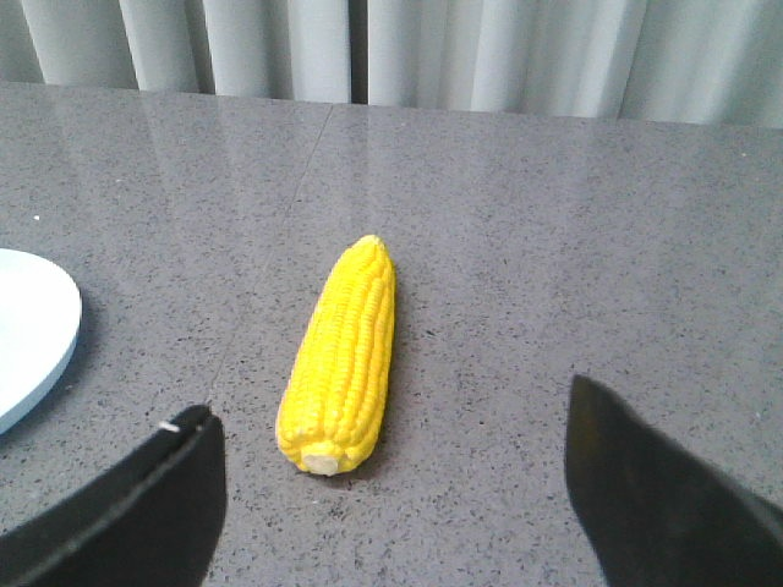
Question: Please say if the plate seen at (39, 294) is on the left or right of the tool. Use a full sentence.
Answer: With respect to the fingers, the plate is located on the left.

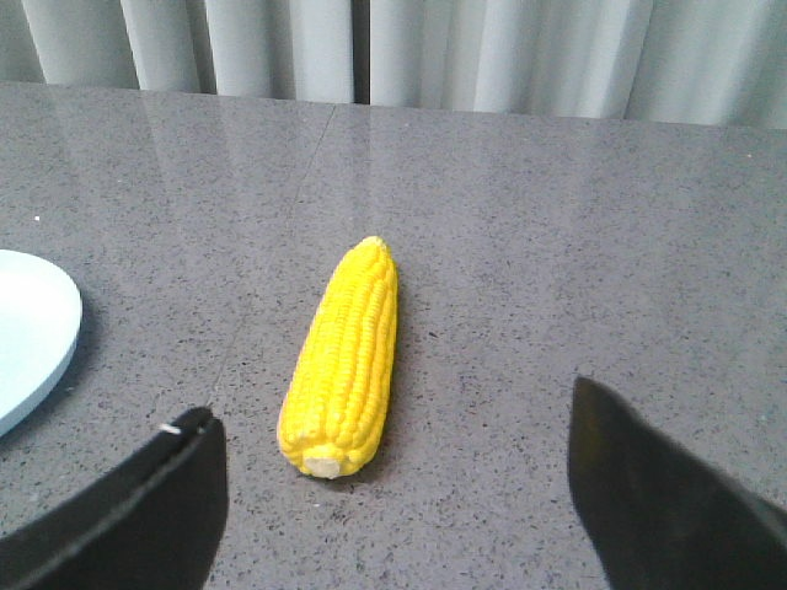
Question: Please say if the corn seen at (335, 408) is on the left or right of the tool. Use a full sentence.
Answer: With respect to the fingers, the corn is located on the left.

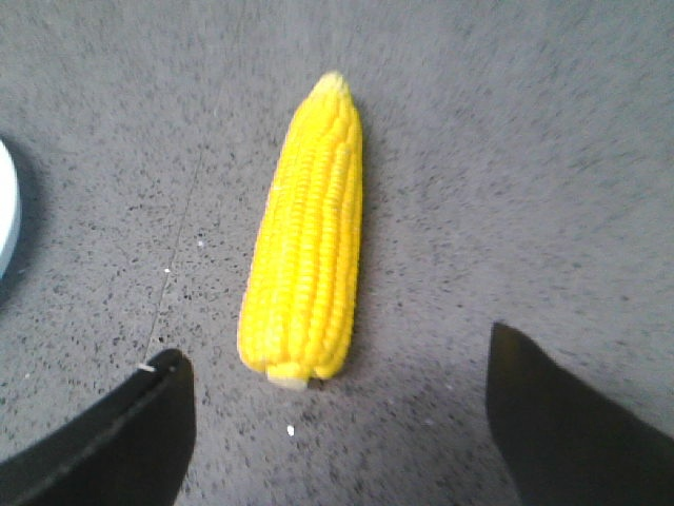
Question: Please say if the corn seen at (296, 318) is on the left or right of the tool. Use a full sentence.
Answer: With respect to the fingers, the corn is located on the left.

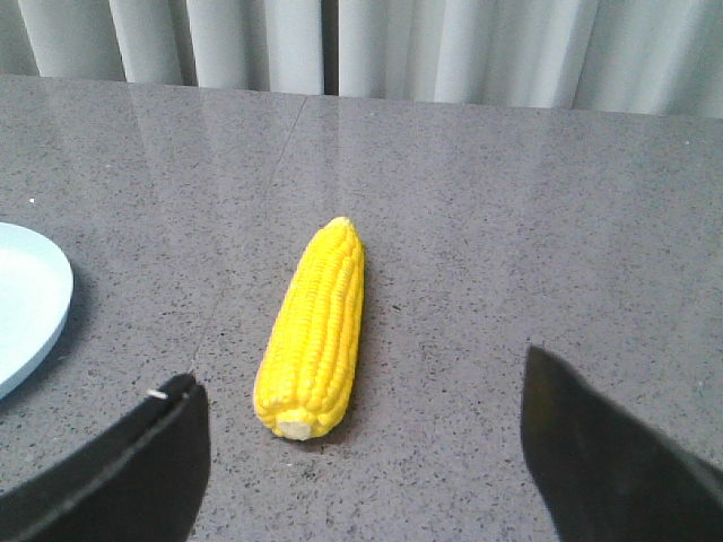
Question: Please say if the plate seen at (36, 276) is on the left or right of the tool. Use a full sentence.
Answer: With respect to the fingers, the plate is located on the left.

